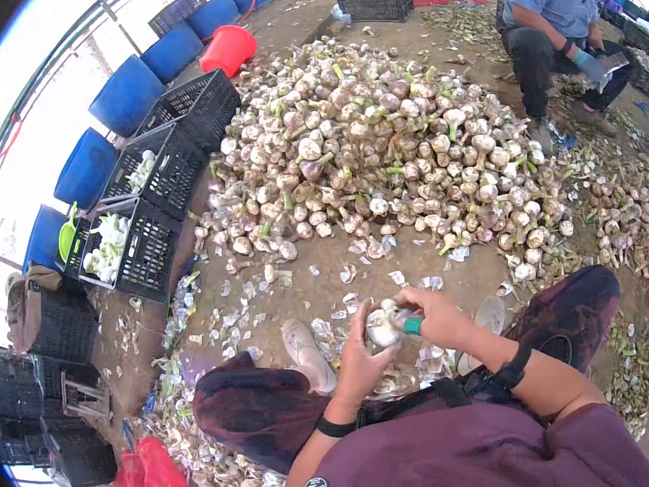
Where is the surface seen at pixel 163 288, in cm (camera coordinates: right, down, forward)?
(-57.4, 15.2, 81.9)

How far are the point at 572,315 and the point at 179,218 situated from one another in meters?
1.136

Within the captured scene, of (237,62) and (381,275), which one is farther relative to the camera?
(237,62)

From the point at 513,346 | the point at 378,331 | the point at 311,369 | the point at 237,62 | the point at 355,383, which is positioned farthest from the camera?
the point at 237,62

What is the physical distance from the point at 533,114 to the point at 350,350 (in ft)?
3.579

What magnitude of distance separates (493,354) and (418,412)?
12.6cm

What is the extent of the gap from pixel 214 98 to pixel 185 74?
1.135 metres

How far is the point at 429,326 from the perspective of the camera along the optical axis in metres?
0.314

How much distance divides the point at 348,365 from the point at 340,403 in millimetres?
56

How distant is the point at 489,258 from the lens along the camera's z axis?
27.53 inches

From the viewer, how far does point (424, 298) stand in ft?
1.100

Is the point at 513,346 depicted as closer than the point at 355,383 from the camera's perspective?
Yes

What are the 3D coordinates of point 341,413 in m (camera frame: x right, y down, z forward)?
(0.017, 0.228, 0.311)

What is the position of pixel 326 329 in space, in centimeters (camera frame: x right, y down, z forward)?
(0.3, 24.3, 73.6)

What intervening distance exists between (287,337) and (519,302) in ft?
2.277

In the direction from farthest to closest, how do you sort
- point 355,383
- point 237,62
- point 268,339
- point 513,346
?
point 237,62, point 268,339, point 355,383, point 513,346

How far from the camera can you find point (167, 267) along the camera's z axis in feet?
2.693

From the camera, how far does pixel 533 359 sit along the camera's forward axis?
9.37 inches

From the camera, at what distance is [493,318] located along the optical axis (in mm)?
591

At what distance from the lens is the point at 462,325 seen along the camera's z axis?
0.290 m

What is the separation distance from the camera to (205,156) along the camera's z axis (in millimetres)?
943

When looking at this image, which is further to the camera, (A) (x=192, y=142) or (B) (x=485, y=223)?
(A) (x=192, y=142)

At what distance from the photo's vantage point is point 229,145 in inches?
34.30
